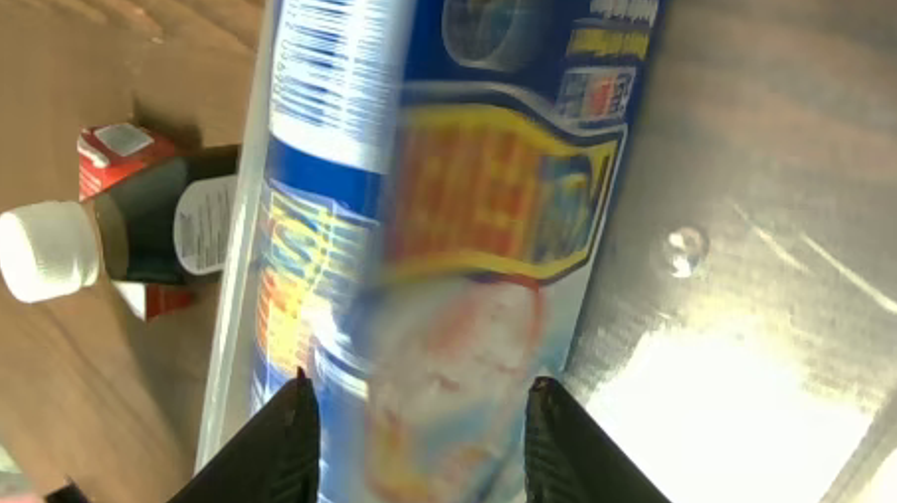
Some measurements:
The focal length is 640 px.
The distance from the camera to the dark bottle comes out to 9 inches.
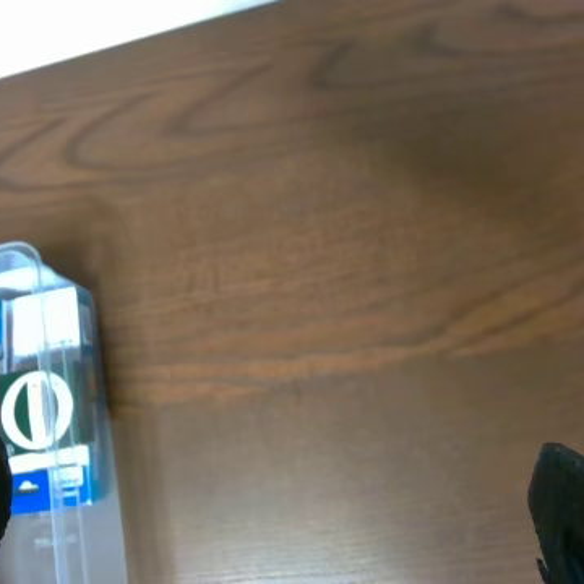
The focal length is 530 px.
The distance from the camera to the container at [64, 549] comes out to 15 inches.
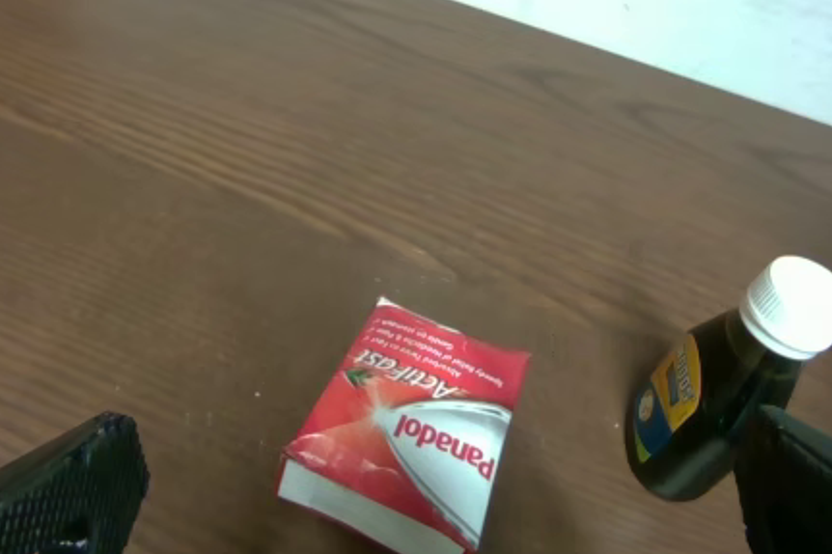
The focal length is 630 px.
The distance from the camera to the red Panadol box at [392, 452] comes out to 9 inches.
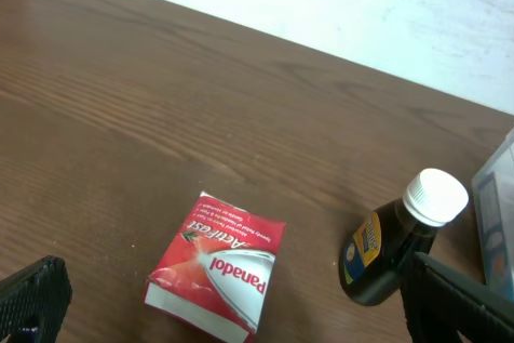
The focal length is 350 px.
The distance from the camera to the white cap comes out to 8 inches.
